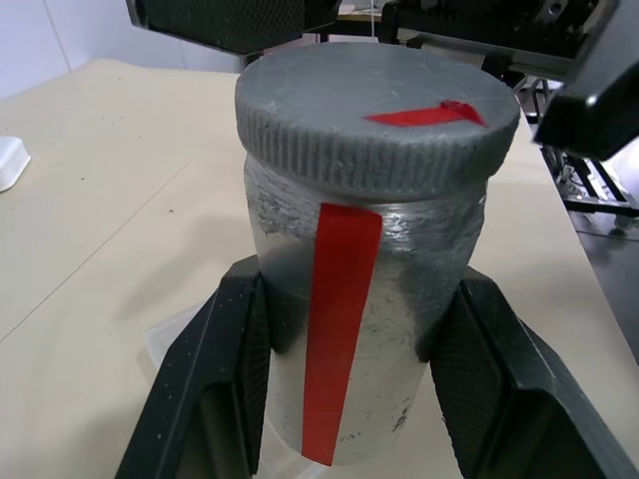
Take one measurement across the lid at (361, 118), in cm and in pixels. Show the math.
Physical span ≈ 4.2 cm
Edge pixels: (236, 101), (511, 140)
Span in pixels = √((511 − 236)² + (140 − 101)²) = 278 px
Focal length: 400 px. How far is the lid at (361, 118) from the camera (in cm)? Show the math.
Distance = focal length × physical span ÷ span in pixels = 400 × 4.2 ÷ 278 = 6.0 cm
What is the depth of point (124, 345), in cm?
26.8
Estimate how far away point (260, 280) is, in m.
0.077
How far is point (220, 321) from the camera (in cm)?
6.7
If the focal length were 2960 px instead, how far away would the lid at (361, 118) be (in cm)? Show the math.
Distance = focal length × physical span ÷ span in pixels = 2960 × 4.2 ÷ 278 = 44.7 cm
